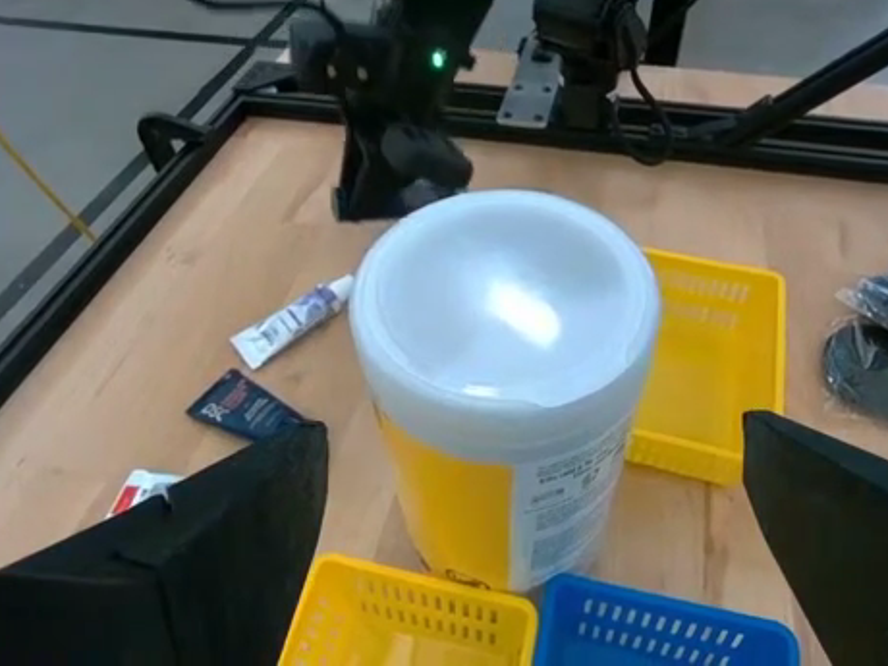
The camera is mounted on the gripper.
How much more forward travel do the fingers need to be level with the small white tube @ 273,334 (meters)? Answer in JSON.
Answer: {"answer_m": 0.337}
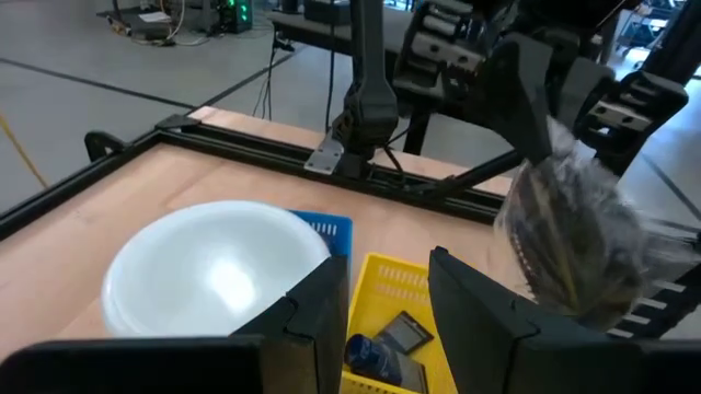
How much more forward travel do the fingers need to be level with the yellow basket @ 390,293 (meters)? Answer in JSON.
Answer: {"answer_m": 0.263}
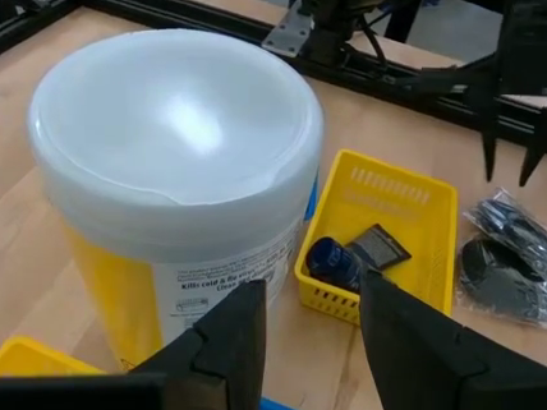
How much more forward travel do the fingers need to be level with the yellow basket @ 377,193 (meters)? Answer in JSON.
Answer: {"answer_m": 0.283}
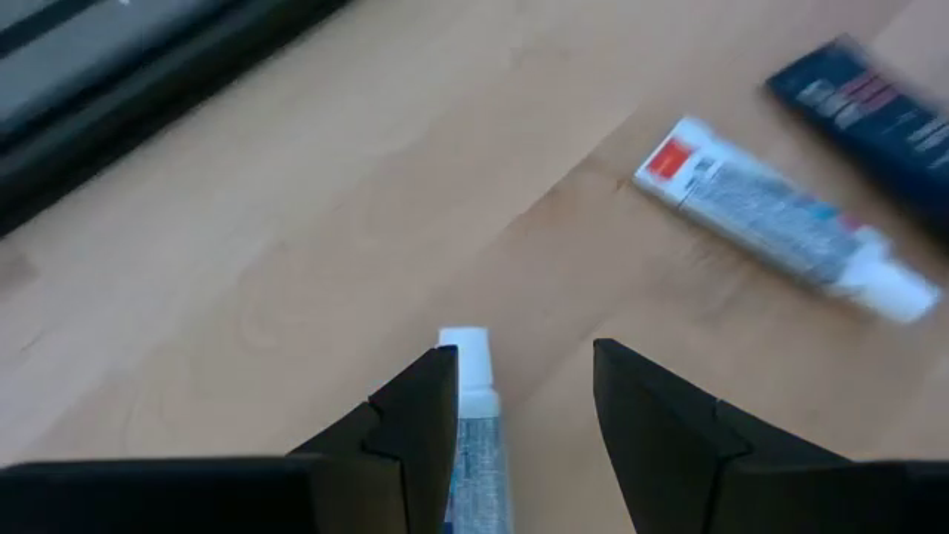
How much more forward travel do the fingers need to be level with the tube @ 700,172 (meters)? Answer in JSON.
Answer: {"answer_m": 0.087}
